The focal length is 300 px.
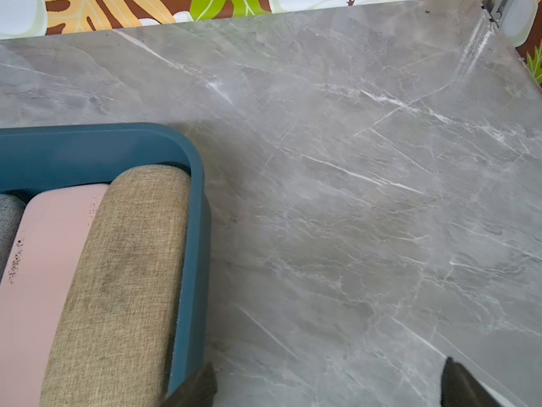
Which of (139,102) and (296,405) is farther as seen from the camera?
(139,102)

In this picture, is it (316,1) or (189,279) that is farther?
(316,1)

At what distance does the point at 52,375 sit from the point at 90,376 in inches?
0.80

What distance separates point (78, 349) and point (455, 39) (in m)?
0.467

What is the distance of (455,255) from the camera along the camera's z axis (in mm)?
233

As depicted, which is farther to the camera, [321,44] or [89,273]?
[321,44]

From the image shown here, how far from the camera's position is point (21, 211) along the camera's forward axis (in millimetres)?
272

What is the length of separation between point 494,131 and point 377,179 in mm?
144

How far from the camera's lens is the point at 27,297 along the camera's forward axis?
23.2 cm

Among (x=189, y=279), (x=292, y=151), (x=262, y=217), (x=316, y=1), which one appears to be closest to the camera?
(x=189, y=279)

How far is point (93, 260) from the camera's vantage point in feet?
0.635

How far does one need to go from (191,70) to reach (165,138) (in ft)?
0.576

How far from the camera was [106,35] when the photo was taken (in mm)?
424

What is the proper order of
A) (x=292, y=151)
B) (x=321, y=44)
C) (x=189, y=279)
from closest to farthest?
(x=189, y=279), (x=292, y=151), (x=321, y=44)

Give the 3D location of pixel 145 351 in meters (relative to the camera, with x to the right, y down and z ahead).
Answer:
(-0.063, 0.072, 0.166)

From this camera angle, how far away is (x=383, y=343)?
0.695 ft

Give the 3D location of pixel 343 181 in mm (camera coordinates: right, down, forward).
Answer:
(72, -20, 282)

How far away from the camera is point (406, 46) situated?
0.359m

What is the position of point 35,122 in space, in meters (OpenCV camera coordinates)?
(-0.242, -0.078, 0.365)

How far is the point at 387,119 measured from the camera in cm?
30.9

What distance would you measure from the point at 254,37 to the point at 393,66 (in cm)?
17.8

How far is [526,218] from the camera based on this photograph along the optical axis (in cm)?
23.7

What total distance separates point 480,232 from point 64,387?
0.303 meters
